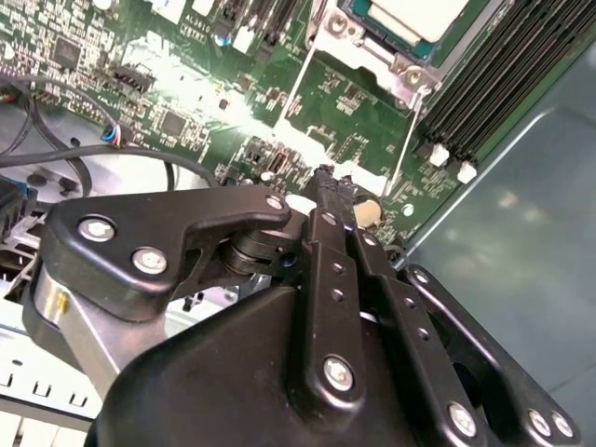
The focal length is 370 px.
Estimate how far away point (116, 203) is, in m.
0.079
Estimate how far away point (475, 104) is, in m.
0.194
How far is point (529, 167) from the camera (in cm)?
18.5
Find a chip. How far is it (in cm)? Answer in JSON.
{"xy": [67, 51], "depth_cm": 18.0}
